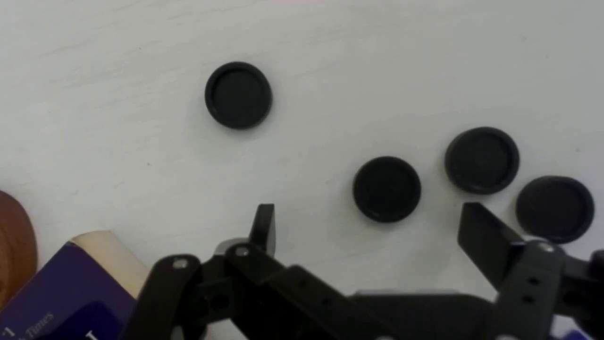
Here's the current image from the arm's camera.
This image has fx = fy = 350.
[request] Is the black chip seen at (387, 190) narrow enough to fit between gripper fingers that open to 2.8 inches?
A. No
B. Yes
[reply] B
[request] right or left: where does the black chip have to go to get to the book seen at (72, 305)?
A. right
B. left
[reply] B
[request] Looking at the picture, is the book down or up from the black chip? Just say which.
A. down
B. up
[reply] A
